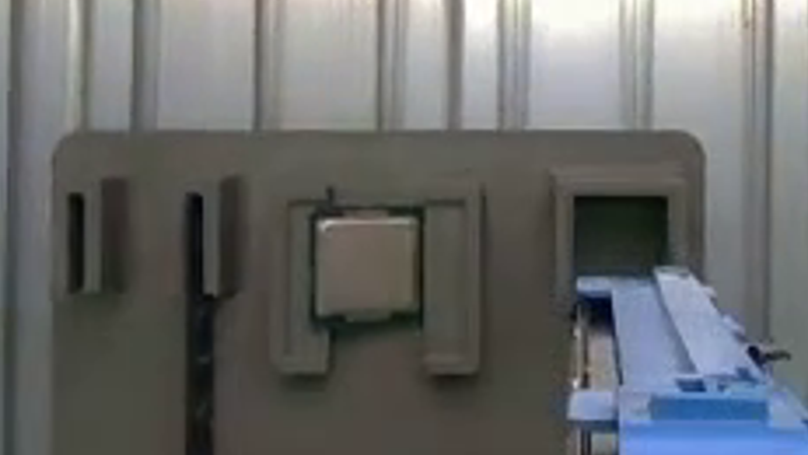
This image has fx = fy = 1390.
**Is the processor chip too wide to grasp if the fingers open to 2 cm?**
yes

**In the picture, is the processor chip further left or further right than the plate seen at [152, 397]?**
right

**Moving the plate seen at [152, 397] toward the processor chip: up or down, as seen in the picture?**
up

